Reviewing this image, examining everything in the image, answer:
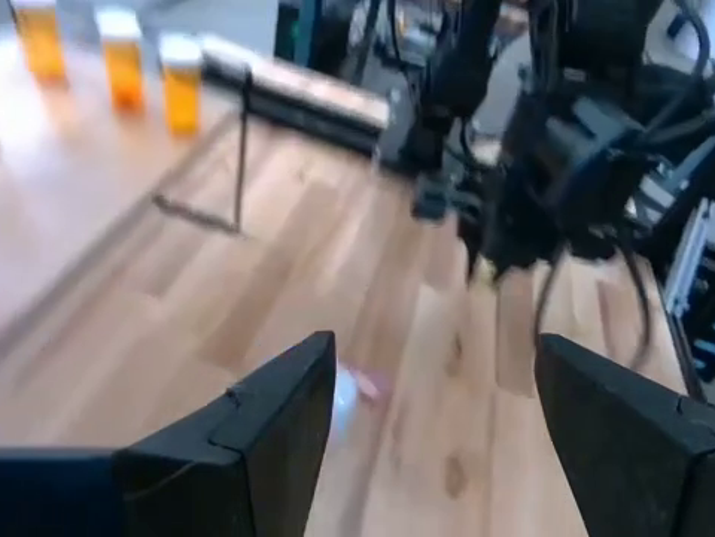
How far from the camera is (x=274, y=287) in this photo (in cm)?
48.2

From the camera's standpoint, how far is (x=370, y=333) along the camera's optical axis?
1.525ft

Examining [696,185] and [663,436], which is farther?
[696,185]

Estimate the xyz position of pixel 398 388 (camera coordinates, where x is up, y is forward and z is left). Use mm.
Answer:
(-107, 429, -37)

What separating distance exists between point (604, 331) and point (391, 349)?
26.2cm

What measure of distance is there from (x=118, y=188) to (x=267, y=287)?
0.187m

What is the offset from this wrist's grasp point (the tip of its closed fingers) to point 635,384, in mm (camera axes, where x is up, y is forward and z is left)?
(1, -33, -26)

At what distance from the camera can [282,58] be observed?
2.071 meters

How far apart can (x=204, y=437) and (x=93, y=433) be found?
349mm

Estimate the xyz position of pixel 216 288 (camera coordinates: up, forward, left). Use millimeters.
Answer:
(-19, 466, 131)

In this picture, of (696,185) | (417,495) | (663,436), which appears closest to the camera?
(663,436)

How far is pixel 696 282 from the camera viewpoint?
2.117ft

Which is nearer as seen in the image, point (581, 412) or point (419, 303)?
point (581, 412)

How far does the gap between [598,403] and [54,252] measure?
283 millimetres

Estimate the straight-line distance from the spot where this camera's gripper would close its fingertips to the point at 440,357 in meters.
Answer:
0.365

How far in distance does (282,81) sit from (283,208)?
0.997 ft

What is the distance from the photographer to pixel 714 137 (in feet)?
1.754

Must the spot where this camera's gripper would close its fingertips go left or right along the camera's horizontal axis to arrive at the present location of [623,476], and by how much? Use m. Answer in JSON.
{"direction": "right", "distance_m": 0.020}

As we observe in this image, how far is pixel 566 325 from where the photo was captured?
527mm

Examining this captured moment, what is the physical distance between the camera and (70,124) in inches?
13.97

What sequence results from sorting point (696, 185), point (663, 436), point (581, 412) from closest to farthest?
point (663, 436), point (581, 412), point (696, 185)

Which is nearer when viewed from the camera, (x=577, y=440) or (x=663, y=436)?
(x=663, y=436)

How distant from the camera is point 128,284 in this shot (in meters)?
0.451

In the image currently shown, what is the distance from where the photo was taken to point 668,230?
24.25 inches

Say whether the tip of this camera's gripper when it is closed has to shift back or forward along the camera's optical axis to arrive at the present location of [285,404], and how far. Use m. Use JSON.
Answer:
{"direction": "back", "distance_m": 0.036}

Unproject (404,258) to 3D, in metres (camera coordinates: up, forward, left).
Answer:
(0.011, 0.549, -0.054)

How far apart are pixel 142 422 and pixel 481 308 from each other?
0.338m
